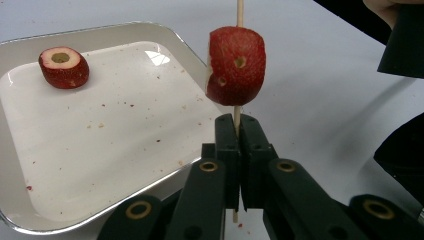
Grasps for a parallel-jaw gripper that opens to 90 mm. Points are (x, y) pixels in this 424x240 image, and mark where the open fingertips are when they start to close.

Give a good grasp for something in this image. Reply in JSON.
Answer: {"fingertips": [[27, 83], [104, 68]]}

